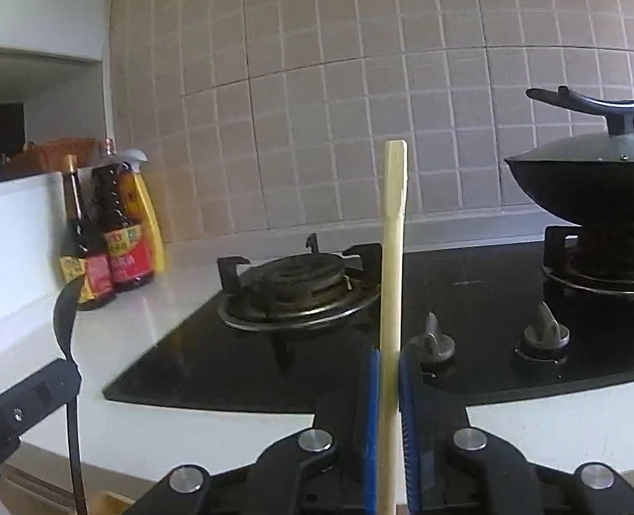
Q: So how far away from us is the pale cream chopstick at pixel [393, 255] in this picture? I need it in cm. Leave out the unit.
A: 14.1
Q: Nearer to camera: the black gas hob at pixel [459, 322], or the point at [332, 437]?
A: point at [332, 437]
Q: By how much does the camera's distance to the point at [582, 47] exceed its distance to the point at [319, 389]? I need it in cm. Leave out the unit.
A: 26.0
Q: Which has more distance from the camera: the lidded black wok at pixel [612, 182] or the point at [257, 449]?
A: lidded black wok at pixel [612, 182]
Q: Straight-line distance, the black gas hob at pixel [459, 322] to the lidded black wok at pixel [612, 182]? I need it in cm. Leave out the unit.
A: 21.1
